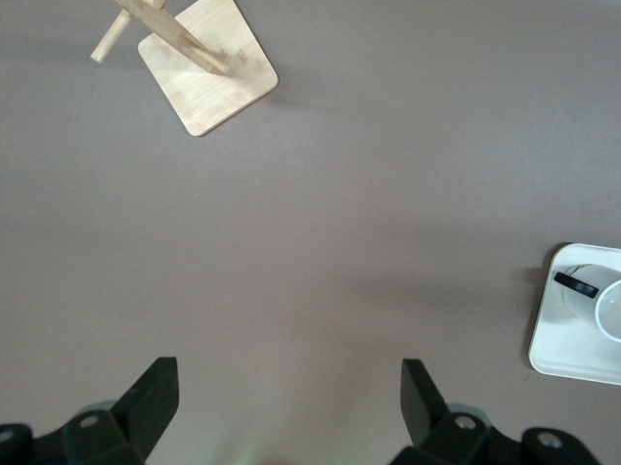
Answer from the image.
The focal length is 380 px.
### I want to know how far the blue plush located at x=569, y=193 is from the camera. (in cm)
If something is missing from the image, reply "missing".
missing

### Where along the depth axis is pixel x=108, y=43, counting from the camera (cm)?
Roughly 36.5 centimeters from the viewpoint.

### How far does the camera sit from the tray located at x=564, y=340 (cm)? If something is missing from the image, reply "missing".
Roughly 61.0 centimeters.

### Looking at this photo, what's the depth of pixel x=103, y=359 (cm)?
It's 67.3 centimeters away.

